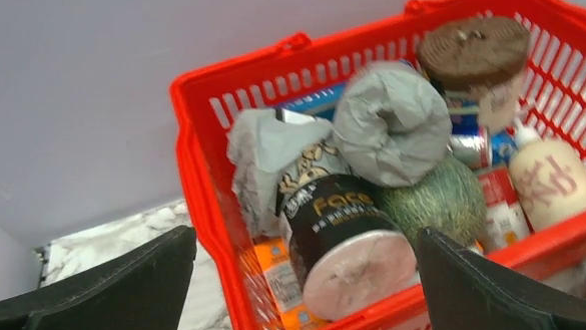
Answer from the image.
1. Along the approach direction, how far must the gripper still advance to reach the red basket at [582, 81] in cm? A rough figure will do.
Approx. 29 cm
2. left or right to line up w/ the red basket?
Right
